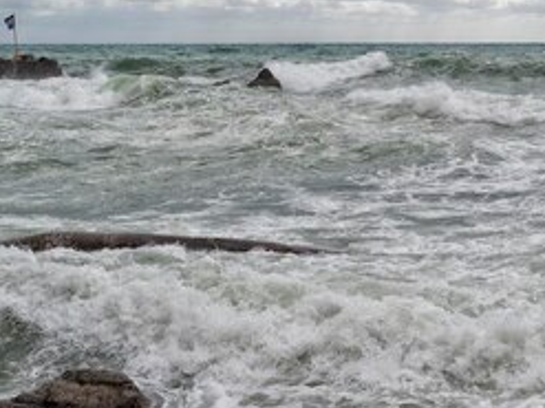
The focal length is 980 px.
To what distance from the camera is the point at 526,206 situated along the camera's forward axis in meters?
13.4

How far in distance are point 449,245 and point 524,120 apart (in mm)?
13161

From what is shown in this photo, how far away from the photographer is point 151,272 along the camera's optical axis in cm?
978

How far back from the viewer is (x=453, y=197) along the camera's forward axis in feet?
47.3

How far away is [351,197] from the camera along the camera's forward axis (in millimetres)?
14671

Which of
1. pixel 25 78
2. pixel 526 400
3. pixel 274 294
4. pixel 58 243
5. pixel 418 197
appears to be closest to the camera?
pixel 526 400

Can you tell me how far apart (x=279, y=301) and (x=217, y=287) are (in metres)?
0.68

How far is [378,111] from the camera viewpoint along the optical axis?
26.8m

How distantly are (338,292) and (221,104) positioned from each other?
20.5 m

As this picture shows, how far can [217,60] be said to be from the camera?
65.9m

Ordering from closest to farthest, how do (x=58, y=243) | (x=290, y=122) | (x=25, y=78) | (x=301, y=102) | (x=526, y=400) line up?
(x=526, y=400), (x=58, y=243), (x=290, y=122), (x=301, y=102), (x=25, y=78)

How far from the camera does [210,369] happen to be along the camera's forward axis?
792 centimetres

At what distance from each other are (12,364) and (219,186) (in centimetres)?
791

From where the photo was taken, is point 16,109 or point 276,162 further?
point 16,109

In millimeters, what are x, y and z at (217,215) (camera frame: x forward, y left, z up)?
(13558, 719, -152)

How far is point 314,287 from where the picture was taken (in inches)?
350

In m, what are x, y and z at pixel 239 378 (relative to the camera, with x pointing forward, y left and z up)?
(7.73, 0.25, -1.35)

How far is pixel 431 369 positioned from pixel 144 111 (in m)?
22.3

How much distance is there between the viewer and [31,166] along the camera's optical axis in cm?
1888

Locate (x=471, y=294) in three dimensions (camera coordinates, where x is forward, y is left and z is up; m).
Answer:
(8.78, -1.79, -0.82)

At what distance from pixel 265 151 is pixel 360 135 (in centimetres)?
250

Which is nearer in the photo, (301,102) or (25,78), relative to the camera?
(301,102)

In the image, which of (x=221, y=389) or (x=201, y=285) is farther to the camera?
(x=201, y=285)
